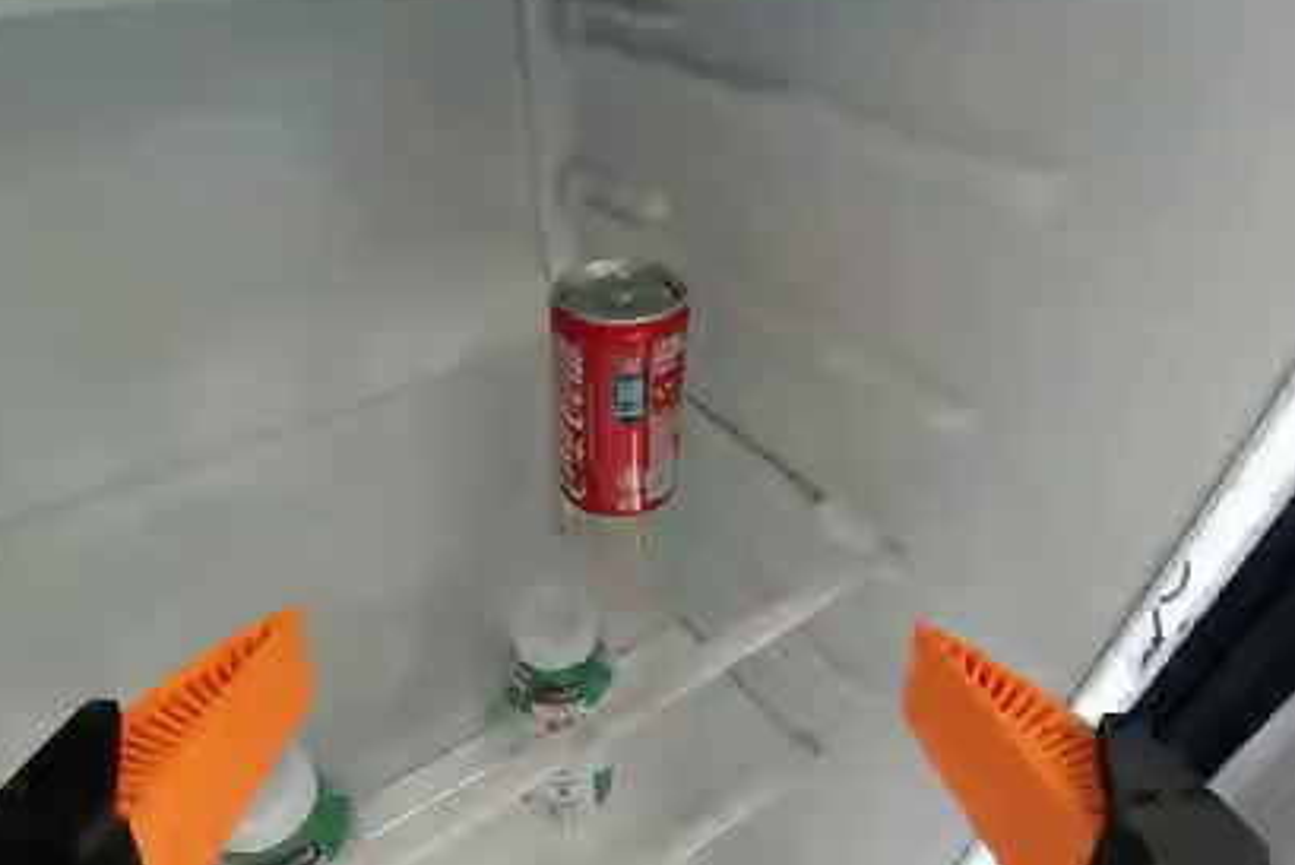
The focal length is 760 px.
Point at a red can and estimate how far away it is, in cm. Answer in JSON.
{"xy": [619, 308], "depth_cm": 29.5}
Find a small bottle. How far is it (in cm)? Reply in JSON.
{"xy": [292, 828], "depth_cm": 27.8}
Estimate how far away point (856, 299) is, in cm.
30.1
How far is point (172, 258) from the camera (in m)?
0.351
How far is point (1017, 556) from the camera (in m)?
0.285
